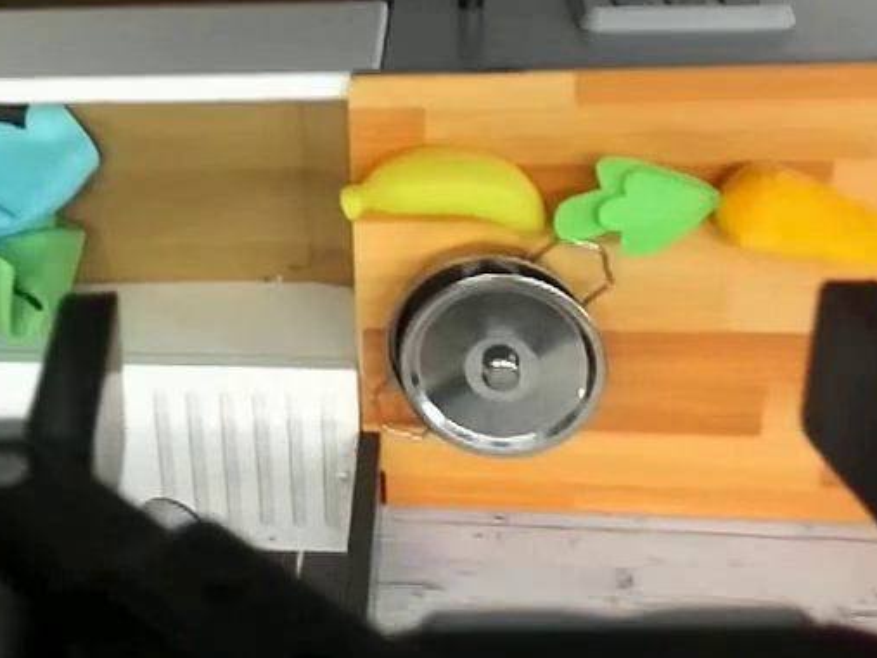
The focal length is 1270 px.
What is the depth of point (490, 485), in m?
0.69
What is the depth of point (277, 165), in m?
0.75
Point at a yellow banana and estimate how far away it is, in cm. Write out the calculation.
Pixel: (452, 182)
Opposite edges: (363, 180), (541, 194)
Size in pixels = √((541 − 363)² + (194 − 180)²) = 179 px
Actual size ≈ 8.5 cm
Distance = focal length × actual size ÷ size in pixels = 1270 × 8.5 ÷ 179 = 60.3 cm
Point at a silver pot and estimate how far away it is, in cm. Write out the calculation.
Pixel: (499, 361)
Opposite edges: (390, 349), (602, 349)
Size in pixels = 602 − 390 = 212 px
Actual size ≈ 10.5 cm
Distance = focal length × actual size ÷ size in pixels = 1270 × 10.5 ÷ 212 = 62.9 cm
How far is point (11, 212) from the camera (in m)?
0.73
